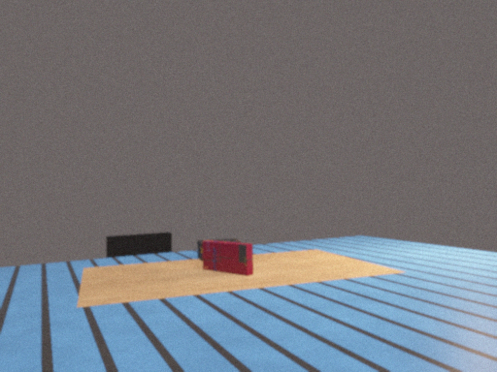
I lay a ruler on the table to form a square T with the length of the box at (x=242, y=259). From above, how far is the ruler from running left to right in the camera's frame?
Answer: 49°
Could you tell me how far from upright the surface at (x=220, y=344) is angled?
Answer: 90°
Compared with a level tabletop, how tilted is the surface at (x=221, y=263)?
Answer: 90°
